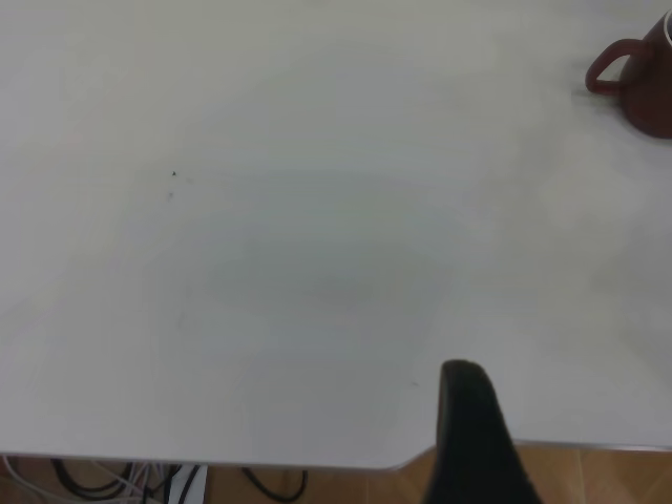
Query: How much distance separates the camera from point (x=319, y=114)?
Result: Approximately 23.3 inches.
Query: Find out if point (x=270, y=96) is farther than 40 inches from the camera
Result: No.
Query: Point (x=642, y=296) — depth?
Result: Approximately 20.5 inches.
